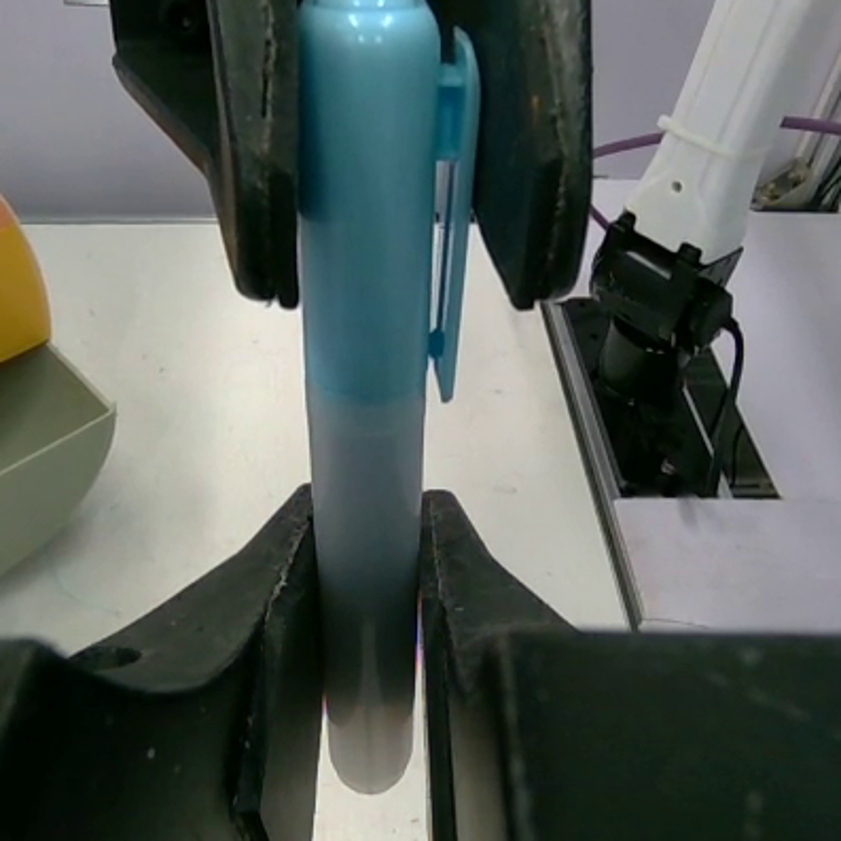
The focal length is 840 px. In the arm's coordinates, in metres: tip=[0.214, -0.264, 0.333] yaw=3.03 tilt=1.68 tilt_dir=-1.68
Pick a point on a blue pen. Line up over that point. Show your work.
Blue pen: at (388, 109)
Going straight down, the gripper lands: below the image
Gap right in the image: about 0.001 m
Gap up in the image: about -0.021 m (measured in the arm's xy plane; from this camera angle, the point appears above the landing spot)
Image right, in the arm's axes = (cos(yaw), sin(yaw)) = (cos(3.03), sin(3.03)) = (-0.994, 0.111)
Image up, in the arm's axes = (-sin(yaw), cos(yaw)) = (-0.111, -0.994)
Move = gap right * image right + gap up * image up = 0.001 * (-0.994, 0.111) + (-0.021) * (-0.111, -0.994) = (0.001, 0.021) m
New position = tip + move = (0.214, -0.264) + (0.001, 0.021) = (0.215, -0.243) m
Length of the move = sqrt(0.001^2 + 0.021^2) = 0.021 m
Already lined up (within 0.02 m)? 0.021 >= 0.02, so no
